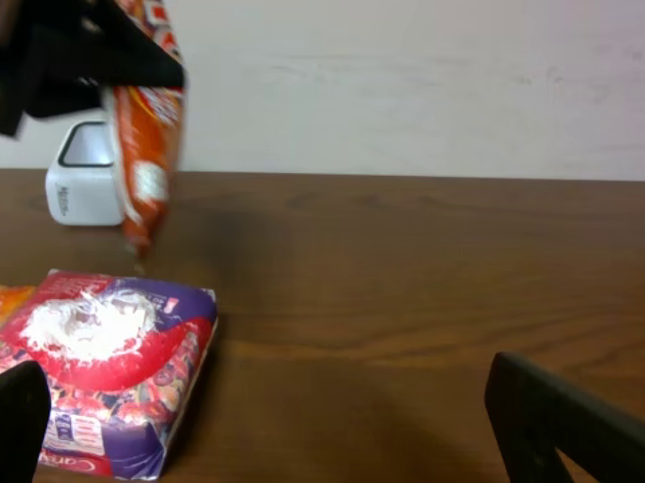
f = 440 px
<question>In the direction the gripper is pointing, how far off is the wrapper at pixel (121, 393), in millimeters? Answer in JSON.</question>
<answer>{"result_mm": 99}</answer>
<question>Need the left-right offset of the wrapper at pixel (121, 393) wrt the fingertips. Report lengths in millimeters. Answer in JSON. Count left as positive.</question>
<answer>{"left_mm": 72}</answer>
